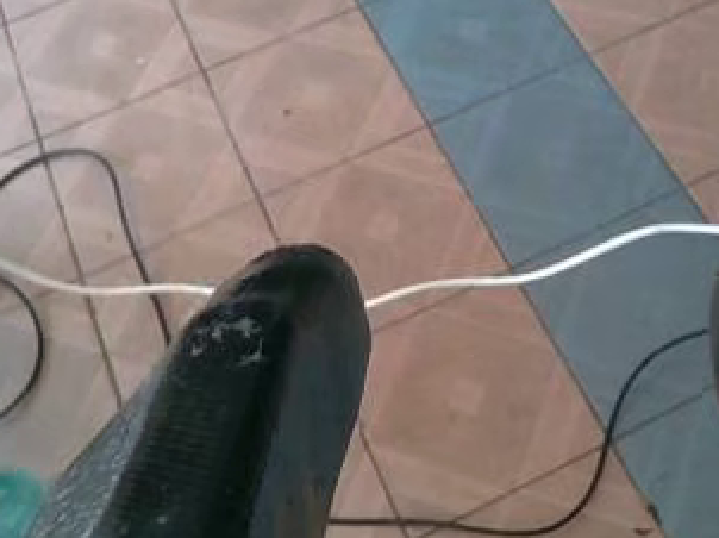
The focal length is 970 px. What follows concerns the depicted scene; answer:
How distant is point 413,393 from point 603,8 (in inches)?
18.92

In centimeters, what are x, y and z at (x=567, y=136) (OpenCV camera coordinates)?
(21.6, -13.7, 98.1)

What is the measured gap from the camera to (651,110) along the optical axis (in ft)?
3.198

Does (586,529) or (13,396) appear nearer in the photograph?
(586,529)

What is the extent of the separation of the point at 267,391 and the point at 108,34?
1.156 m

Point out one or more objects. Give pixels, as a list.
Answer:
- white cable (505, 279)

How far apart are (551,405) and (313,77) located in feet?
1.483

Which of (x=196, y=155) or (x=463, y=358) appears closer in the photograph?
(x=463, y=358)

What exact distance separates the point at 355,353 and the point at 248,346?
0.031m

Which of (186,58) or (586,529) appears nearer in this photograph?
(586,529)

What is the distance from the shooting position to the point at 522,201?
0.961 m

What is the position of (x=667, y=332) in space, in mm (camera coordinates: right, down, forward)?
(286, 59, 875)

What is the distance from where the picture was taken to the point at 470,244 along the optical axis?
953 mm

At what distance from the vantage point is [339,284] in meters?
0.094

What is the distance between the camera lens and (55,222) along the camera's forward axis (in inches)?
41.53

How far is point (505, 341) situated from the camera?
0.905m

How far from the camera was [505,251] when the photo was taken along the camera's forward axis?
0.943 meters

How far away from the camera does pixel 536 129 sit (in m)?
0.992
